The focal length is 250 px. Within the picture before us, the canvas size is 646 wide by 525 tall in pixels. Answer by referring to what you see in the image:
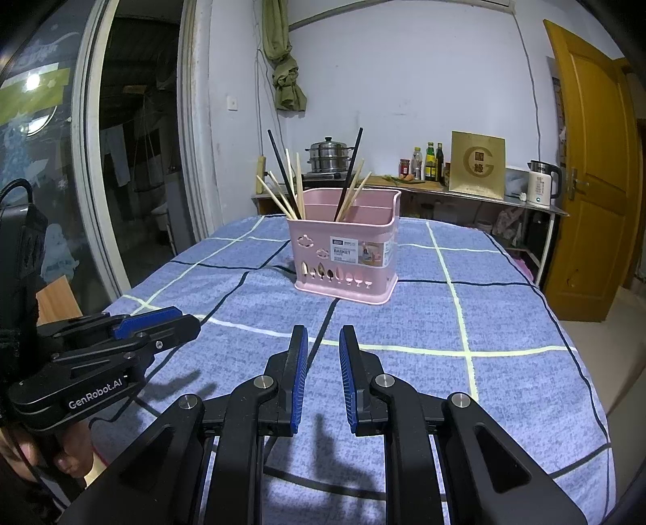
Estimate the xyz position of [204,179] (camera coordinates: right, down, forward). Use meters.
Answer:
(-0.619, -0.487, 1.154)

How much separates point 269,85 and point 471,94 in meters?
1.363

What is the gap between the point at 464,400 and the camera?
0.207 feet

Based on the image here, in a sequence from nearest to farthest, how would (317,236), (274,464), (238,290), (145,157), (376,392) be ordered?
(376,392)
(274,464)
(317,236)
(238,290)
(145,157)

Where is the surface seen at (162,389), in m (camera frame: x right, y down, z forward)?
(-0.170, 0.127, 0.204)

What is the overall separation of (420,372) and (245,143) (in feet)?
4.827

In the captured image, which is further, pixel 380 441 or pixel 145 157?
pixel 145 157

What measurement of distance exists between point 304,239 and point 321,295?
0.274ft

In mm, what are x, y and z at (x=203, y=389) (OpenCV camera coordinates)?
(-120, 120, 211)

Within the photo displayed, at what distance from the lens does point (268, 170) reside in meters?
1.513

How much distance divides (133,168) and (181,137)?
2.015m

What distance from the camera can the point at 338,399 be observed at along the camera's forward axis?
0.662 ft

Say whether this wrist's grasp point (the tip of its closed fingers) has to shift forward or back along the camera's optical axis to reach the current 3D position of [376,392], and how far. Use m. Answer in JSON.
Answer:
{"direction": "back", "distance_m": 0.056}

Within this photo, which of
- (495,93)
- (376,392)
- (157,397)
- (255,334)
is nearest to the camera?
(376,392)

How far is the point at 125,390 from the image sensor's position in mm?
78

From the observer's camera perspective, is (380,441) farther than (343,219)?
No

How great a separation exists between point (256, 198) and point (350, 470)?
4.948ft

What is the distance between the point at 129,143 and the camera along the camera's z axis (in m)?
1.979

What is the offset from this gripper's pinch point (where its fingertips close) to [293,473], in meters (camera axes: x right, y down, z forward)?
(-0.022, 0.114, 0.009)

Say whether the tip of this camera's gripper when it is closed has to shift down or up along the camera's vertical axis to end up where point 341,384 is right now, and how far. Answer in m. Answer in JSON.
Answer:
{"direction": "down", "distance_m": 0.070}

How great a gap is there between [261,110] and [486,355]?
1.695 m

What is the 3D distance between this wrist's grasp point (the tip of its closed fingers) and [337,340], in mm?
150

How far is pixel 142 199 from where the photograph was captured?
2622mm

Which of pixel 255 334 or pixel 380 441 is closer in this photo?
pixel 380 441

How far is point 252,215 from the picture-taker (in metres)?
1.479

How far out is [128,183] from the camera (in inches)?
91.84

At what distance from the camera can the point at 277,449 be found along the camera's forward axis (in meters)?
0.158
